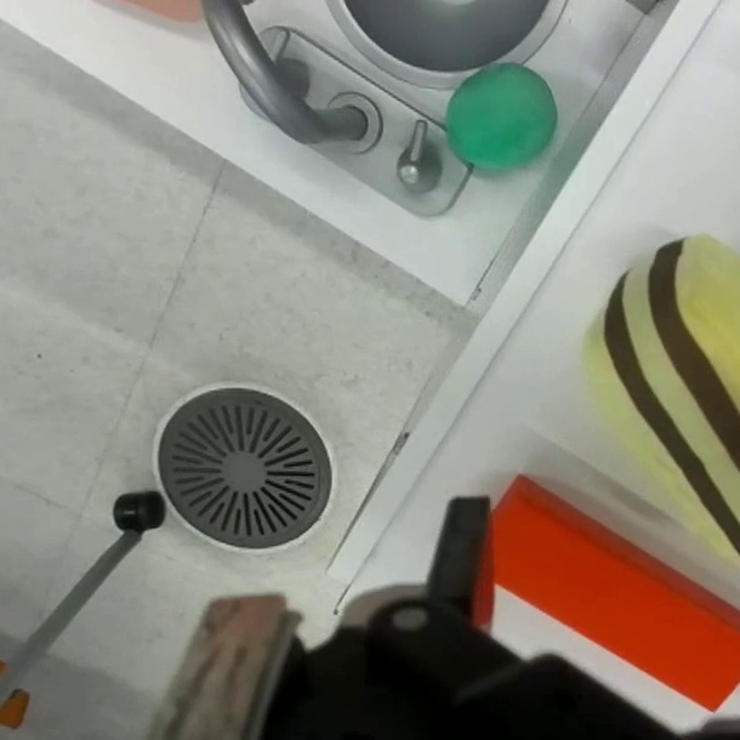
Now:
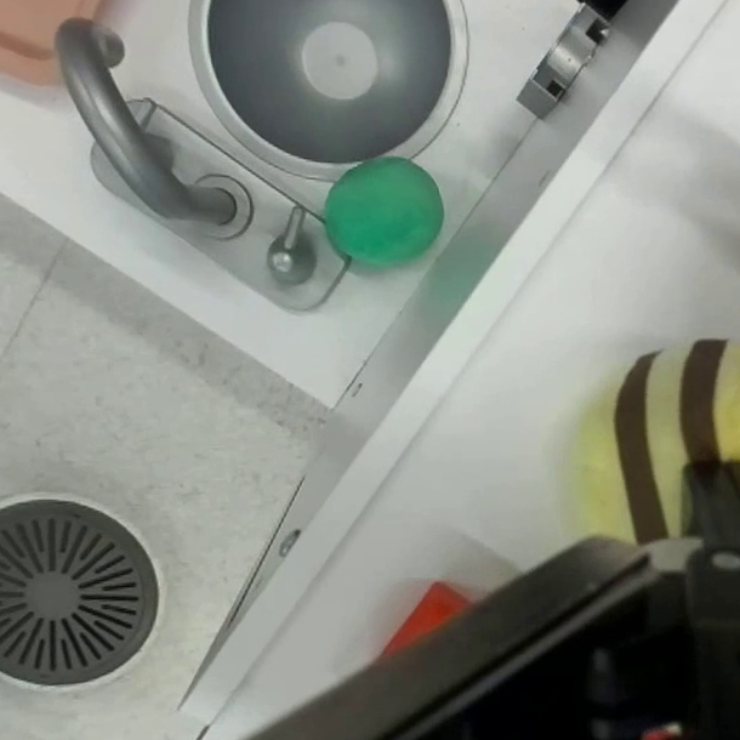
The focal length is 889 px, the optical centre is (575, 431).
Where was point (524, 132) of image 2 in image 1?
[634, 25]
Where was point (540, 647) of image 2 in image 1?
on the gripper
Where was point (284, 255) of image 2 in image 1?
[410, 167]
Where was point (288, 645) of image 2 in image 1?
[404, 535]
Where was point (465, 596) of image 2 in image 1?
[542, 486]
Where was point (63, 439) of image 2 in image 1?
[241, 334]
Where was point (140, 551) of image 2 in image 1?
[313, 432]
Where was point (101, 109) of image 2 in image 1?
[238, 47]
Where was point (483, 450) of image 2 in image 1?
[555, 373]
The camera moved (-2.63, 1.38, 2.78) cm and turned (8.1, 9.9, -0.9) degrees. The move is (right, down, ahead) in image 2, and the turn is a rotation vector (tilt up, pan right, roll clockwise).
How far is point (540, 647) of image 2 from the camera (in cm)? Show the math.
Same point in image 1: it moves with the camera, so can't triangulate
Estimated depth ~ 10.6 cm
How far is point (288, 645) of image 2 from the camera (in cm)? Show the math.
Same point in image 1: (404, 535)
Lens distortion: small
With the camera's turn undone = (404, 535) rotated by (-8.1, -9.9, 0.9) degrees = (227, 670)
Parallax in x = 227 - 288 = -61 px
Pixels from centre = 227 - 575 = -348 px
Depth = (focal length * move right - pixels from centre * move ahead) / parallax = (889 * (-2.63) - (-348) * 2.78) / (-61) = (-2338.07 - (-967.44)) / (-61) = -1370.63 / (-61) = 22.5 cm
